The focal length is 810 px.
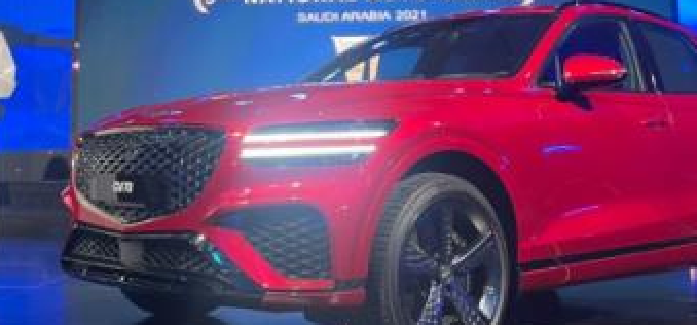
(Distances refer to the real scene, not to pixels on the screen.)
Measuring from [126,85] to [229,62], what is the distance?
1288 mm

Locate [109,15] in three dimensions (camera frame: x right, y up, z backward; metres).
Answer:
(-2.94, 1.82, -9.67)

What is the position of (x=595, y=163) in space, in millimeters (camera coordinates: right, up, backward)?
(1023, -1, -3555)

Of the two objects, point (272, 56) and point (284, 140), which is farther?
point (272, 56)

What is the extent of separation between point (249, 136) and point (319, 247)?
1.51 feet

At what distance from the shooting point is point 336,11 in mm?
9761

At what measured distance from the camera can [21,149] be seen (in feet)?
31.8

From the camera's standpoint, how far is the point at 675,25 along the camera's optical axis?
4563mm

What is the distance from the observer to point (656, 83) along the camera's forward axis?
4103 mm

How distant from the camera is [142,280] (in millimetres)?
2920

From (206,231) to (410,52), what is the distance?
6.31 ft

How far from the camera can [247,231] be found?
9.03 feet

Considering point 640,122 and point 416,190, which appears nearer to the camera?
point 416,190

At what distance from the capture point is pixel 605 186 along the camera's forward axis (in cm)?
359

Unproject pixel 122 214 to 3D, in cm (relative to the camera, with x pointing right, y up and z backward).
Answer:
(-87, -20, -306)

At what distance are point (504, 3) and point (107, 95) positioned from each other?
488cm

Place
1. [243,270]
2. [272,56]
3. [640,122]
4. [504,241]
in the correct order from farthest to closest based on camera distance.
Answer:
[272,56] > [640,122] > [504,241] > [243,270]

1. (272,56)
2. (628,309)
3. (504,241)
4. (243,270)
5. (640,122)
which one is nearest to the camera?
(243,270)

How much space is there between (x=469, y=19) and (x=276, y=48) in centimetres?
582

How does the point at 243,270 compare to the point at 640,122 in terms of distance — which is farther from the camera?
the point at 640,122

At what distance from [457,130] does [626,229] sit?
1081mm

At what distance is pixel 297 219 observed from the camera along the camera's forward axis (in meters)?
2.74

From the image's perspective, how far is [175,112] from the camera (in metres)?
3.10
